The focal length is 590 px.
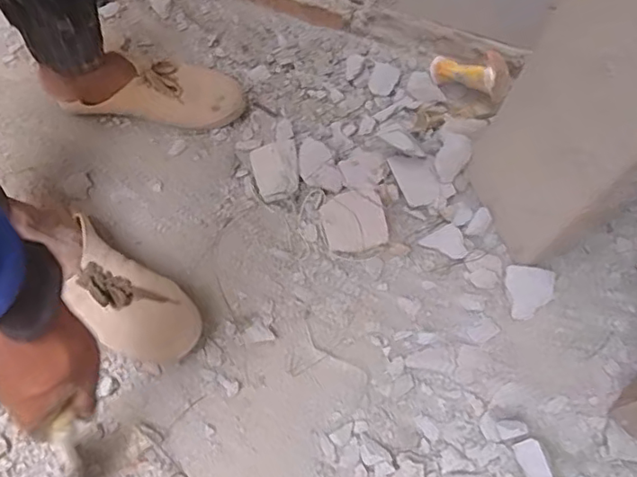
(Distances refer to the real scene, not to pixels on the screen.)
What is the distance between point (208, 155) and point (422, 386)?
1.356ft

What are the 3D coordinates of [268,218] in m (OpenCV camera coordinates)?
(-0.065, -0.026, 0.766)

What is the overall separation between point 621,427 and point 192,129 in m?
0.644

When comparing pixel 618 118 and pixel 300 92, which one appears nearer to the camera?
pixel 618 118

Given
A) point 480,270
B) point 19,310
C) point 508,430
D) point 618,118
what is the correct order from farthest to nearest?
point 480,270 > point 508,430 > point 618,118 > point 19,310

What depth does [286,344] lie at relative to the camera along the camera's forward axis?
0.690 metres

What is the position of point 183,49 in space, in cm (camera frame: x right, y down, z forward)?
(-20.7, -29.2, 90.4)

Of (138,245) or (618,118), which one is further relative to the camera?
(138,245)

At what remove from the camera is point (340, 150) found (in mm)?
786

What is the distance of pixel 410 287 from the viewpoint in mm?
716

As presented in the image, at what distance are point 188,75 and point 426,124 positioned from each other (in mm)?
329

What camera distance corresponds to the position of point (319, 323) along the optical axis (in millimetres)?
699

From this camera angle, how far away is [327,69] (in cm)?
86.0

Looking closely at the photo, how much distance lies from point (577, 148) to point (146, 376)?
1.712 feet

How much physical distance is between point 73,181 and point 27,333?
0.449 metres

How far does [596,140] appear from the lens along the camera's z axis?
517 mm

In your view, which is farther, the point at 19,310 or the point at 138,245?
the point at 138,245

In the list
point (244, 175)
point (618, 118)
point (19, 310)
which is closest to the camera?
point (19, 310)

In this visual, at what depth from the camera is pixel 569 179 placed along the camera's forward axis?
0.577 metres

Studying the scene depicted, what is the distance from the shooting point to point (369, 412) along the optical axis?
2.143ft

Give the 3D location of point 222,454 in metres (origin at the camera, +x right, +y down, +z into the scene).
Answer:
(-0.104, 0.235, 0.649)

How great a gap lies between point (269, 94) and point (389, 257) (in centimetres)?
30.4

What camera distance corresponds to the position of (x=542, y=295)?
0.703 metres
